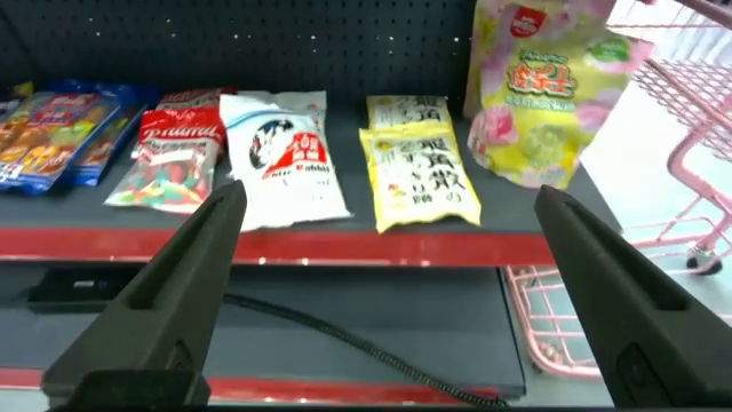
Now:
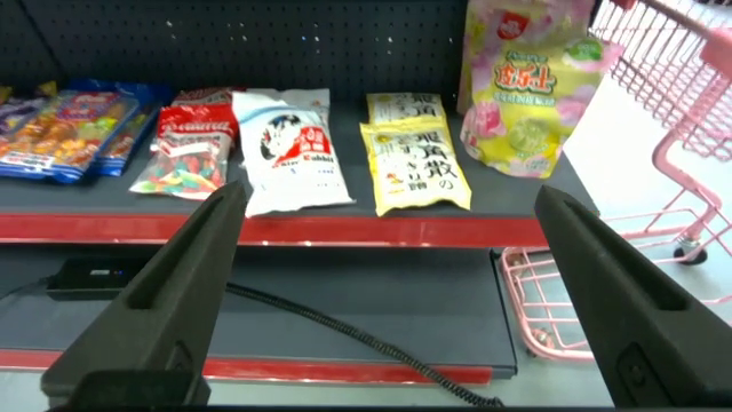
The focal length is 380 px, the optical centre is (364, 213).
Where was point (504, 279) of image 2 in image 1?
[511, 292]
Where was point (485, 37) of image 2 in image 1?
[496, 35]
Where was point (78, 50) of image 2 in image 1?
[56, 49]
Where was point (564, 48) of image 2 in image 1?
[586, 47]
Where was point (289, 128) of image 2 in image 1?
[281, 134]
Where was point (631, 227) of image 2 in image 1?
[643, 236]
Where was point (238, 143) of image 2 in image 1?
[226, 150]
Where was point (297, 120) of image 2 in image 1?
[290, 126]
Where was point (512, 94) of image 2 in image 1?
[527, 98]
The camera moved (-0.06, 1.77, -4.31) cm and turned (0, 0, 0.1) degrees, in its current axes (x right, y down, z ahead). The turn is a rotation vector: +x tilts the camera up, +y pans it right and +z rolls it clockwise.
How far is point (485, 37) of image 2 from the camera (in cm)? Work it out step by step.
In image 1: (496, 35)
Lens distortion: small
Without the rotation = (496, 35) rotated by (0, 0, -0.1) degrees = (496, 35)
Disparity in x = 496 - 485 = 11 px
Pixels from centre = 496 - 364 = 132 px
Depth = (focal length * move right - pixels from centre * move ahead) / disparity = (380 * (-0.06) - 132 * (-4.31)) / 11 = (-22.8 - (-568.92)) / 11 = 546.12 / 11 = 49.6 cm
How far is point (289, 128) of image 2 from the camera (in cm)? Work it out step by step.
In image 1: (281, 134)
Lens distortion: small
Without the rotation = (281, 134) rotated by (0, 0, -0.1) degrees = (281, 134)
Disparity in x = 281 - 289 = -8 px, too small to triangulate
Estimated depth ≈ 49.5 cm
